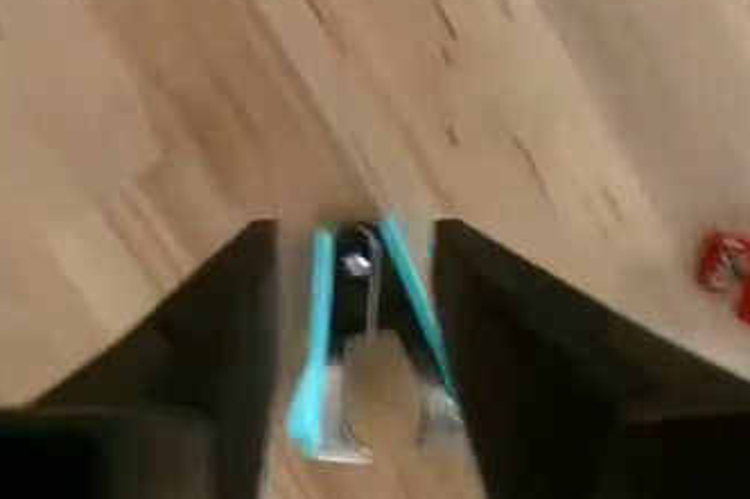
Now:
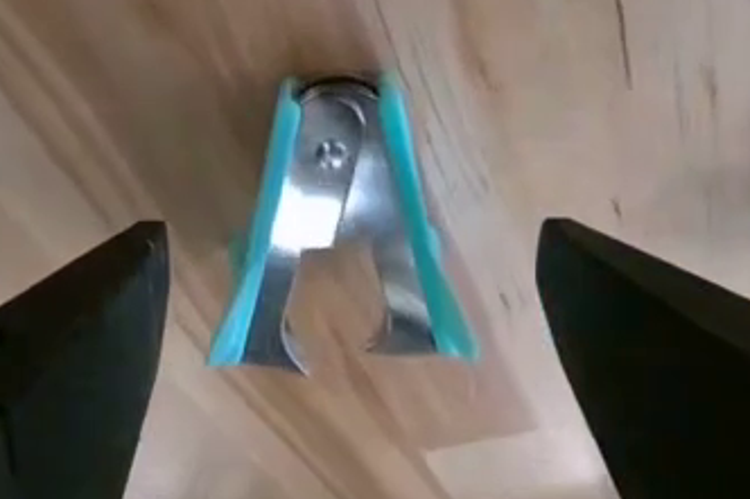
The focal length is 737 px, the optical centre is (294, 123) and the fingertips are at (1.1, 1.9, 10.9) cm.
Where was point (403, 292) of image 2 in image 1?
[436, 389]
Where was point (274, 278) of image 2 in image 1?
[333, 377]
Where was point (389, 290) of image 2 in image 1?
[426, 390]
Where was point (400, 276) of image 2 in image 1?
[430, 377]
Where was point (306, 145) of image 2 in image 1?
[338, 265]
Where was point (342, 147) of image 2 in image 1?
[362, 262]
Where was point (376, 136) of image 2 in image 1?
[386, 261]
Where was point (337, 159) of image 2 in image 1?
[360, 270]
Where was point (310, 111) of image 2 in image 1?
[338, 238]
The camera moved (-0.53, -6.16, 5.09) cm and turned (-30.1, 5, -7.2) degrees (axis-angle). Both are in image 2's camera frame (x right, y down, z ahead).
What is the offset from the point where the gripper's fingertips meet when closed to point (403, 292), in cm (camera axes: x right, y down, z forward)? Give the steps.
In image 1: (436, 389)
Lens distortion: small
Corrected for the turn = (436, 389) rotated by (30.1, -5, 7.2) degrees = (355, 0)
Parallax in y = 0 - 292 = -292 px
Pixels from centre = 0 - 123 = -123 px
Depth = (focal length * move down - pixels from centre * move ahead) / parallax = (737 * (-6.16) - (-123) * 5.09) / (-292) = (-4539.92 - (-626.07)) / (-292) = -3913.85 / (-292) = 13.4 cm
Right of the camera = (x - centre x) * depth / focal length = (403 - 294) * 13.4 / 737 = 2.0 cm
Down from the camera = (y - centre y) * depth / focal length = (292 - 123) * 13.4 / 737 = 3.1 cm
Offset = (right, down, depth) - fingertips = (2.0, 3.1, 13.4) - (1.1, 1.9, 10.9) = (0.9, 1.2, 2.5) cm
Between the fingers? no
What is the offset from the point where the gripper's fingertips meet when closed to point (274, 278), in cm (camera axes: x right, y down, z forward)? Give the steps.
In image 1: (333, 377)
Lens distortion: small
Corrected for the turn = (333, 377) rotated by (30.1, -5, 7.2) degrees = (260, -22)
Parallax in y = -22 - 278 = -300 px
Pixels from centre = -22 - 123 = -145 px
Depth = (focal length * move down - pixels from centre * move ahead) / parallax = (737 * (-6.16) - (-145) * 5.09) / (-300) = (-4539.92 - (-738.05)) / (-300) = -3801.87 / (-300) = 12.7 cm
Right of the camera = (x - centre x) * depth / focal length = (274 - 294) * 12.7 / 737 = -0.3 cm
Down from the camera = (y - centre y) * depth / focal length = (278 - 123) * 12.7 / 737 = 2.7 cm
Offset = (right, down, depth) - fingertips = (-0.3, 2.7, 12.7) - (1.1, 1.9, 10.9) = (-1.4, 0.8, 1.8) cm
Between the fingers? maybe
